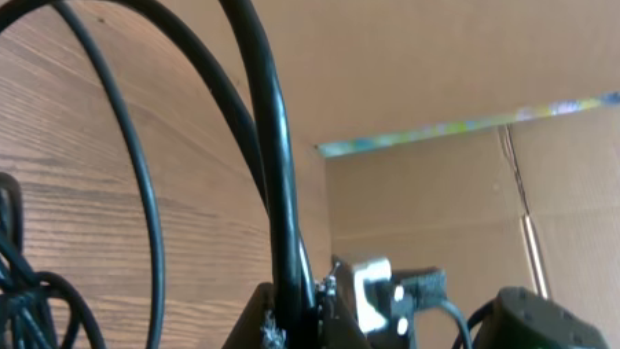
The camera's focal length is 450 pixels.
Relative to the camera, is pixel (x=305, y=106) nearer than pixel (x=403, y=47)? nope
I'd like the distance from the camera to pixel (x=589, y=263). 896 millimetres
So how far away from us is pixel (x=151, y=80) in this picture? 563 millimetres
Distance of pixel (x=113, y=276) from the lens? 458 millimetres
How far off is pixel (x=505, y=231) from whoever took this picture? 972 millimetres
